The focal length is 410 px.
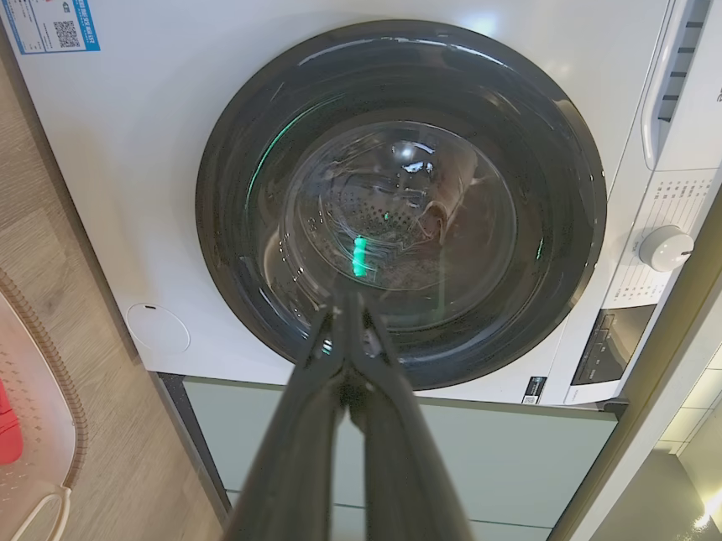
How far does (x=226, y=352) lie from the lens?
695 millimetres

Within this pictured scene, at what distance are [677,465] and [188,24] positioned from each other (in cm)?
202.1

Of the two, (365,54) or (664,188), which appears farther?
(664,188)

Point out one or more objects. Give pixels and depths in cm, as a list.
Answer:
- basket (32, 382): 41.3 cm

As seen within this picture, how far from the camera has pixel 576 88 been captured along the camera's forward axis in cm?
39.1

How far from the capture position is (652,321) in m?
0.561

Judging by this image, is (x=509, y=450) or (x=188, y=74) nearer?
(x=188, y=74)

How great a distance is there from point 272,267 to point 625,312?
481 millimetres

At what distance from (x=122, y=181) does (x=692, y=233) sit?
2.341 feet

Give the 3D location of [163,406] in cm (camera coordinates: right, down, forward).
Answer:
(-42.4, 29.2, 88.5)

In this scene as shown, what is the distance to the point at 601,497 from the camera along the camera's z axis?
80.3 centimetres

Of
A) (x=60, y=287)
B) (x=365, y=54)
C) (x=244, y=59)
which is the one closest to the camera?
(x=365, y=54)

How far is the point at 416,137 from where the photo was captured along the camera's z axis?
45.3cm

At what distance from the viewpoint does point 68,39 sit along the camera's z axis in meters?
0.437

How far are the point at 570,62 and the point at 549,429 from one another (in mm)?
606

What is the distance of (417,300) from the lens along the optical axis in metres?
0.586

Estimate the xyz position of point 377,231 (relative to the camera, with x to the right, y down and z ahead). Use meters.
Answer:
(0.022, -0.051, 0.542)

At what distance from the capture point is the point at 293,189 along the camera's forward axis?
1.668 ft
